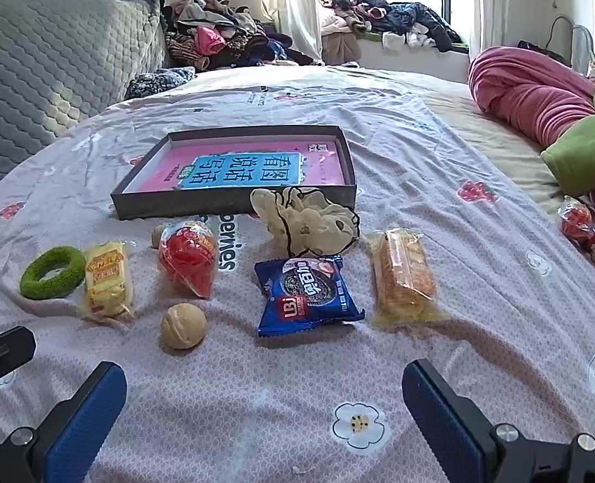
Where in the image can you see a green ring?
(52,272)

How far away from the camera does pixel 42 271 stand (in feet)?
0.909

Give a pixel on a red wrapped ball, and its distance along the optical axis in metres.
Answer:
[187,258], 0.239 metres

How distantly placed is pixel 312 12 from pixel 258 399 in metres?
2.787

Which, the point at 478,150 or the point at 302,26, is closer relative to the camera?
the point at 478,150

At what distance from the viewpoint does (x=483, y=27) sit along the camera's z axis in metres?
2.096

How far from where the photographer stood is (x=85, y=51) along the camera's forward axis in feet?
2.929

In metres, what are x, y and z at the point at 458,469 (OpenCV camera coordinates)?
(0.044, 0.058, 0.064)

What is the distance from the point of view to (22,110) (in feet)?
2.084

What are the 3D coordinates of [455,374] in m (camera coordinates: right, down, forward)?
(0.108, 0.086, 0.192)

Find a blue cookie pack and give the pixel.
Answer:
(305, 296)

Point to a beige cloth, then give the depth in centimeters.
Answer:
[307,219], 26.8 centimeters

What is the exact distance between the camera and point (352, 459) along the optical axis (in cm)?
15.0

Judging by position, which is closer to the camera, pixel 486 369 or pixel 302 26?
pixel 486 369

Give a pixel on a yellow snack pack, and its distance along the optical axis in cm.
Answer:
(107, 277), 24.7 cm

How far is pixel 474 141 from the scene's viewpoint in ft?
2.065

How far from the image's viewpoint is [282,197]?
0.958ft

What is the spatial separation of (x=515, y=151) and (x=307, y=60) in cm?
190.3

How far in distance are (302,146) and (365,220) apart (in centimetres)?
23.7

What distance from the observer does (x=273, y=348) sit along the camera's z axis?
0.214 m

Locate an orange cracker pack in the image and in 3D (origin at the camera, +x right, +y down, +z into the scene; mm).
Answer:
(402, 275), at (78, 24, 237)

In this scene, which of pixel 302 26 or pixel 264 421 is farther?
pixel 302 26

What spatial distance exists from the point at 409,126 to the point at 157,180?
1.658 ft
